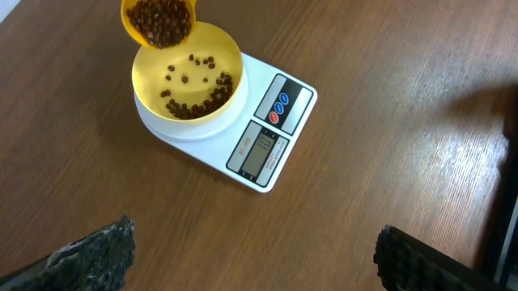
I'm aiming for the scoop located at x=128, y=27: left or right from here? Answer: Left
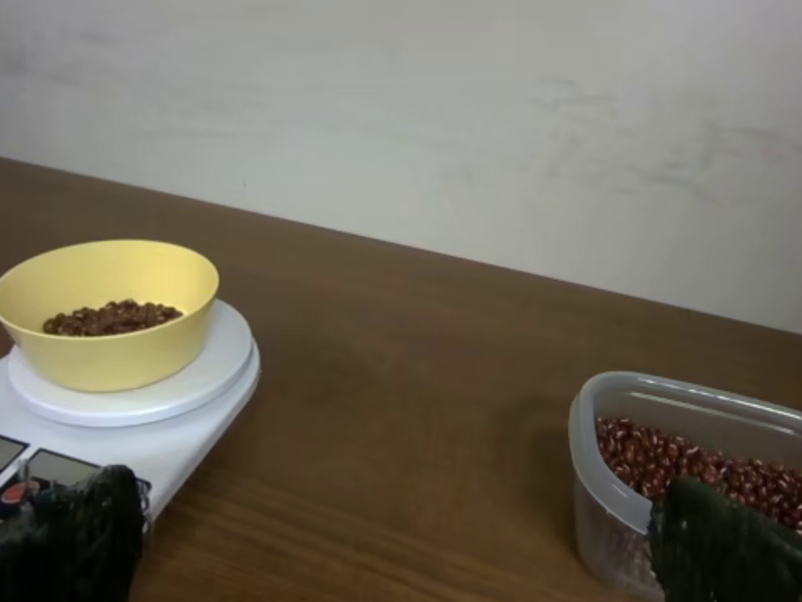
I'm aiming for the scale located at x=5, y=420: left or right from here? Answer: Left
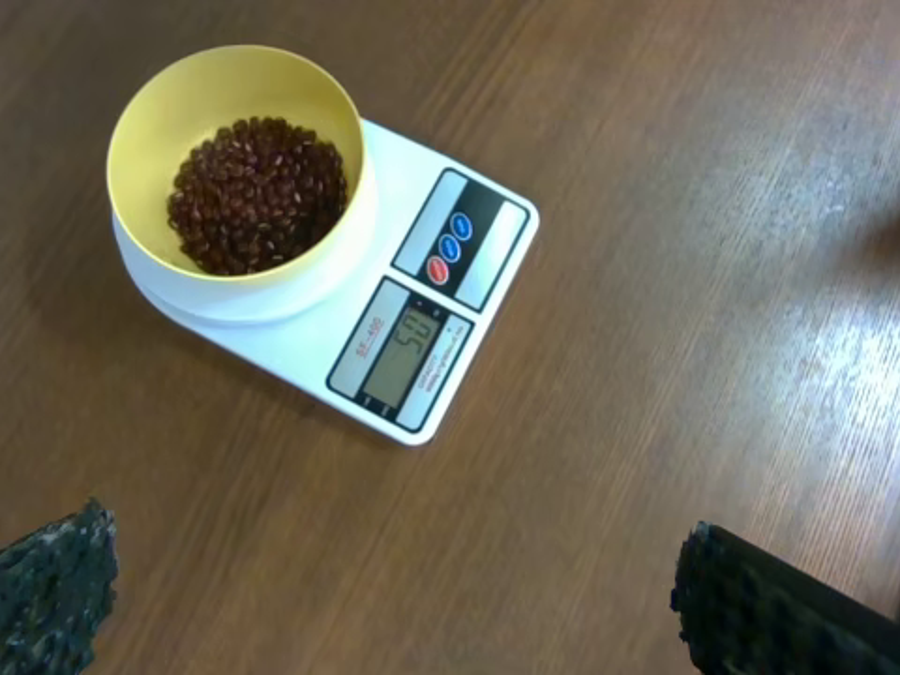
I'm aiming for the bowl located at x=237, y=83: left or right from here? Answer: Left
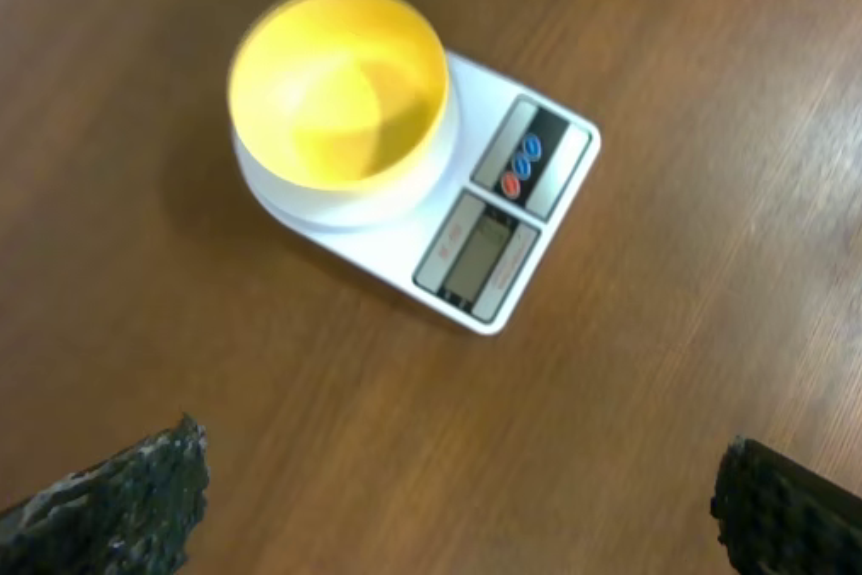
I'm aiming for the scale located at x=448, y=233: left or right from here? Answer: Left
